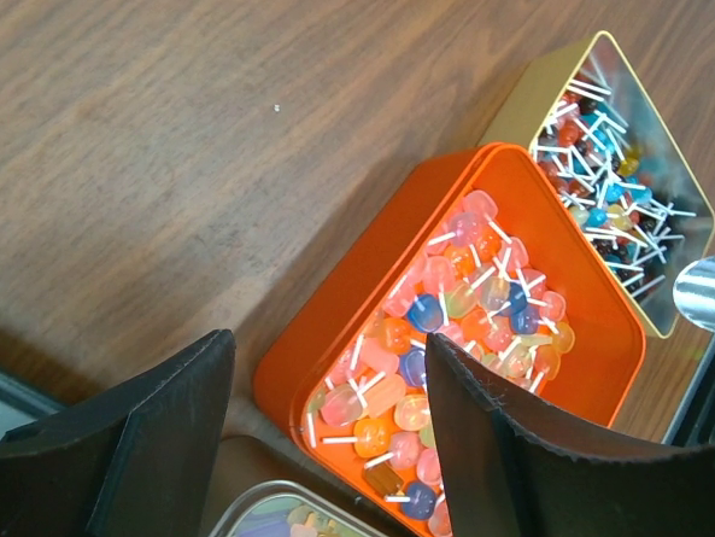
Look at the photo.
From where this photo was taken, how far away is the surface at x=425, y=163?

27.4 cm

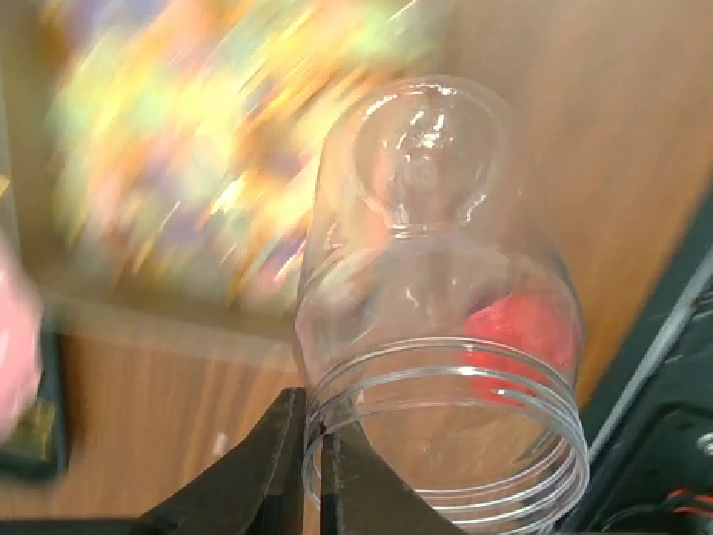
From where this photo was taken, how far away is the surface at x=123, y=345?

38.0 cm

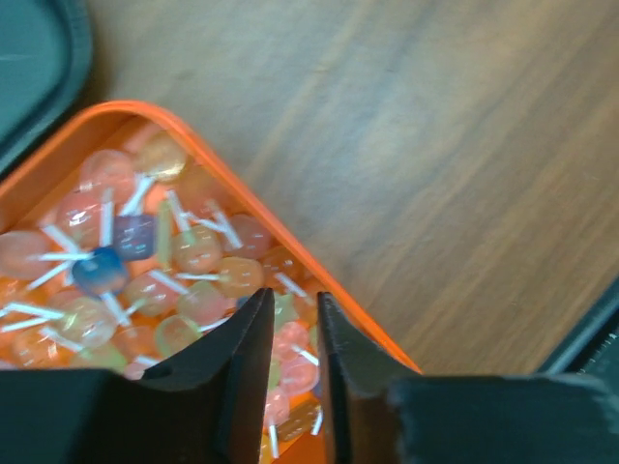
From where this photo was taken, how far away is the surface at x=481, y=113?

20.2 cm

